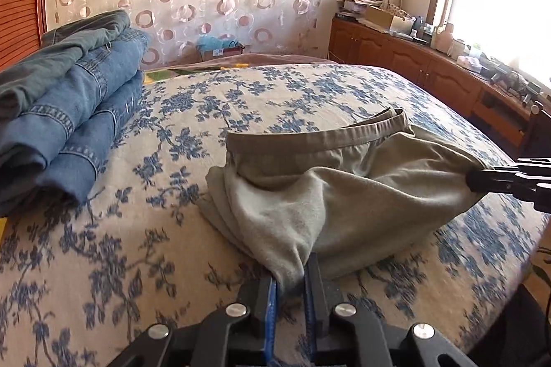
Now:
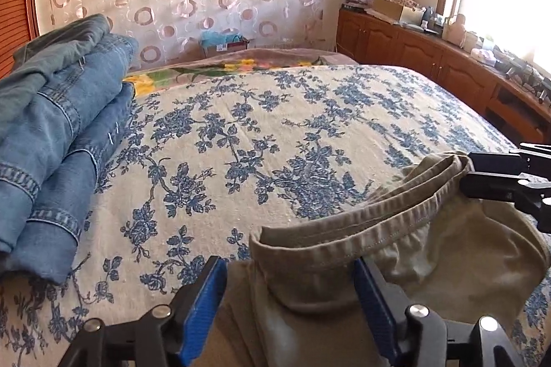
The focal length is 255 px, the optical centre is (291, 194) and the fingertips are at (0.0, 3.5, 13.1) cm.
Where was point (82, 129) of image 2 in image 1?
[106, 97]
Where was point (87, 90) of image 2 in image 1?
[113, 67]
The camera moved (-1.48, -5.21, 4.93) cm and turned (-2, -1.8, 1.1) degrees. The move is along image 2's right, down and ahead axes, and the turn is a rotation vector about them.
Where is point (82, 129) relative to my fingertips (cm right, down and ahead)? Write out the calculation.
Match in image 1: (106, 97)
Lens distortion: too large to triangulate
Depth ~ 15.6 cm
Right of the camera ~ -17.8 cm
Down from the camera ~ -5.5 cm
From the fingertips = (right, down, depth) - fingertips = (-17.8, -5.5, 15.6) - (0.0, 3.5, 13.1) = (-17.8, -9.0, 2.5) cm
If I closed now, would that point be between the fingertips? no
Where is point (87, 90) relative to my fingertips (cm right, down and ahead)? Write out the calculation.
Match in image 1: (113, 67)
Lens distortion: significant, but it mostly cancels in the depth
Without the rotation = (113, 67) rotated by (2, 1.8, -1.1) degrees = (119, 62)
Disparity in x = 119 - 87 = 32 px
Pixels from centre = 119 - 291 = -172 px
Depth = (focal length * move right - pixels from centre * move ahead) / disparity = (255 * (-1.48) - (-172) * 4.93) / 32 = (-377.4 - (-847.96)) / 32 = 470.56 / 32 = 14.7 cm
Right of the camera ~ -17.0 cm
Down from the camera ~ -8.7 cm
From the fingertips = (right, down, depth) - fingertips = (-17.0, -8.7, 14.7) - (0.0, 3.5, 13.1) = (-17.0, -12.2, 1.6) cm
If I closed now, would that point be between the fingertips? no
